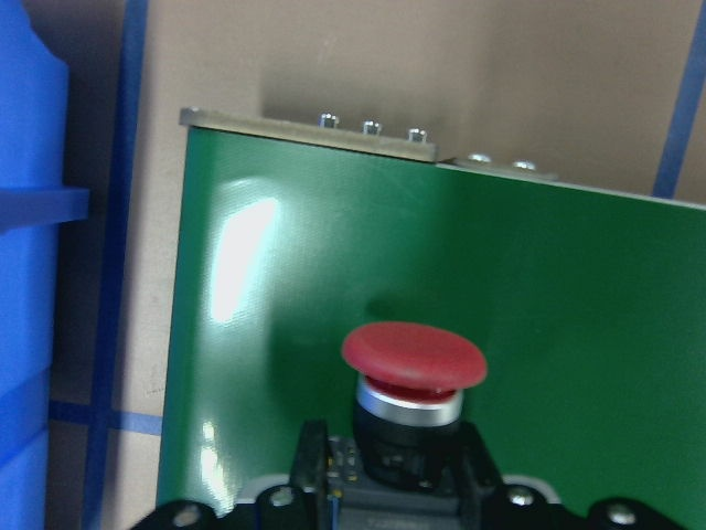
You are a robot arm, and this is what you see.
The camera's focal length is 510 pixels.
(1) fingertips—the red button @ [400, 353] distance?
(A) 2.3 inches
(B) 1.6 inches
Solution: (B)
